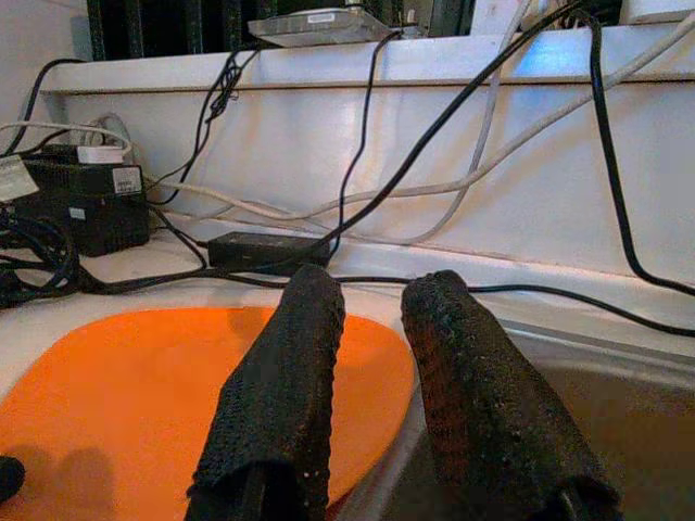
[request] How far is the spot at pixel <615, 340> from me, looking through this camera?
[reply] 13.4in
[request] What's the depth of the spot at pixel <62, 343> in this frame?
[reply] 11.3in
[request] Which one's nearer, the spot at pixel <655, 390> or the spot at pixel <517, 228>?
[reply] the spot at pixel <655, 390>
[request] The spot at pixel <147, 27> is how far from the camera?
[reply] 22.6in
